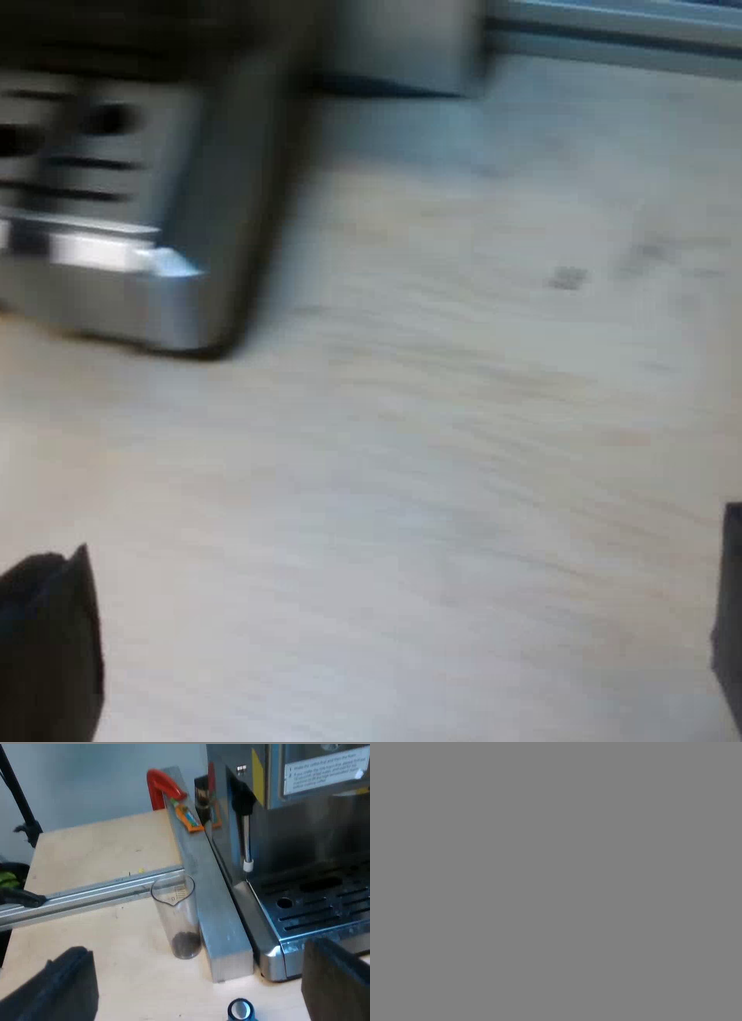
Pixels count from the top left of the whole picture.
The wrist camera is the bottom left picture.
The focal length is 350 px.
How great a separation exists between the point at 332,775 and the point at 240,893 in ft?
0.707

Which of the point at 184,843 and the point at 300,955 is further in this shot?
the point at 184,843

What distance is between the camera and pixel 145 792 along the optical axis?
4.135ft

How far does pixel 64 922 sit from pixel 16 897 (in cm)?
8.1

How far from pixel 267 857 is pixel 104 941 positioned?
255 mm

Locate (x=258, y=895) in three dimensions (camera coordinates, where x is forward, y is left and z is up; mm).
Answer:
(449, -88, -6)

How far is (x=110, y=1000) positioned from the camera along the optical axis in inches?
16.90

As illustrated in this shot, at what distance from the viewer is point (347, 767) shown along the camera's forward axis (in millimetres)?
271

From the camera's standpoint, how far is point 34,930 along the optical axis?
536mm

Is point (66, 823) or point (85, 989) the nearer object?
point (85, 989)

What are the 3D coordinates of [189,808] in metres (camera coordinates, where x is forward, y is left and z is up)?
(0.643, -0.001, 0.152)

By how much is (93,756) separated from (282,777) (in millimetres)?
1034

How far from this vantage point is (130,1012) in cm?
41.5

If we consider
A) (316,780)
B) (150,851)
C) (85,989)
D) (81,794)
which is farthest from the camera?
(81,794)

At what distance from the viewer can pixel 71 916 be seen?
0.549 metres

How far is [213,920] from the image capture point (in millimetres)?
436

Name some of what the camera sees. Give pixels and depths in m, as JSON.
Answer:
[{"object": "long aluminium bar", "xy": [223, 922], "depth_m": 0.431}, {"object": "orange tag", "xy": [189, 817], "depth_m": 0.602}, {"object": "espresso machine", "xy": [300, 819], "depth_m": 0.432}, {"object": "wooden table", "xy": [87, 853], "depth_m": 0.670}, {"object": "red clamp", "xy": [161, 785], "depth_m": 0.707}, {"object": "thinner rail", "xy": [87, 895], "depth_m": 0.539}]

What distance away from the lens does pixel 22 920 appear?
540 millimetres
